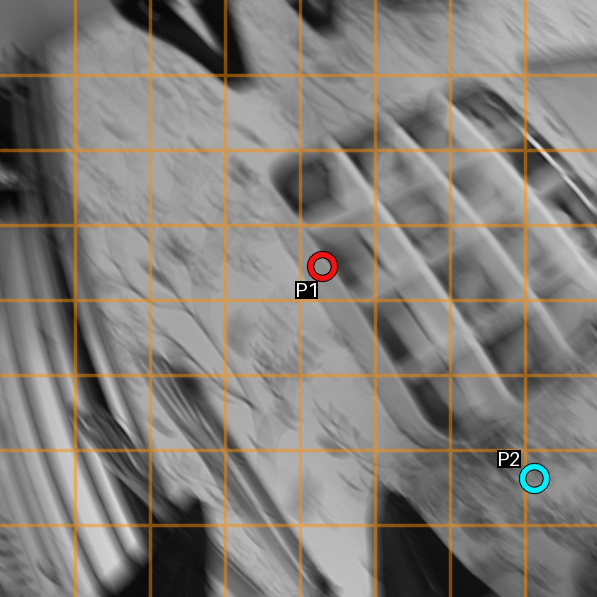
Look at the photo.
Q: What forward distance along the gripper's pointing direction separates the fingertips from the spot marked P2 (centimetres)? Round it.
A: about 8 cm
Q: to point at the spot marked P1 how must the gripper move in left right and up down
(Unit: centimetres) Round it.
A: 2 cm right, then 1 cm up
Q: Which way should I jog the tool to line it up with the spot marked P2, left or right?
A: right
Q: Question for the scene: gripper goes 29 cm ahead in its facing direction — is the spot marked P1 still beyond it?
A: no
